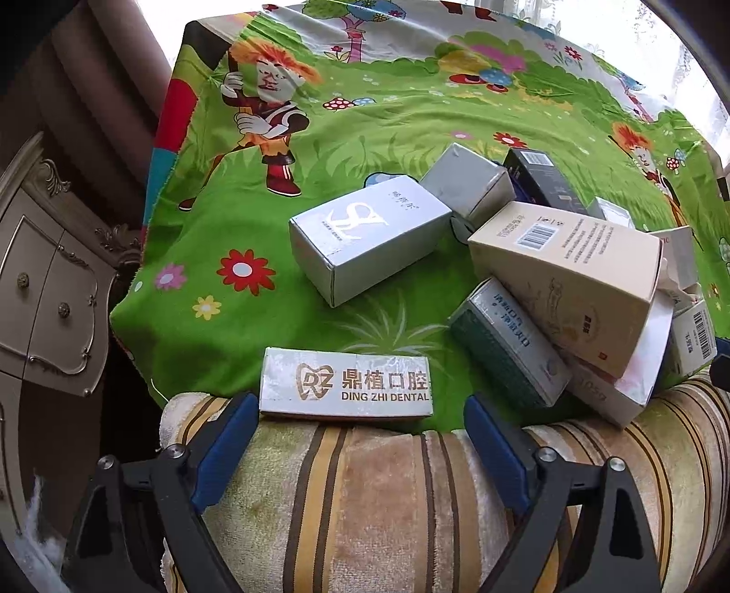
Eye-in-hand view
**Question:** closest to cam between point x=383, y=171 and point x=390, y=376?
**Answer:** Point x=390, y=376

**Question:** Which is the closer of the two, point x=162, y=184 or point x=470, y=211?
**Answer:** Point x=470, y=211

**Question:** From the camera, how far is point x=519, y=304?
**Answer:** Roughly 5.0 inches

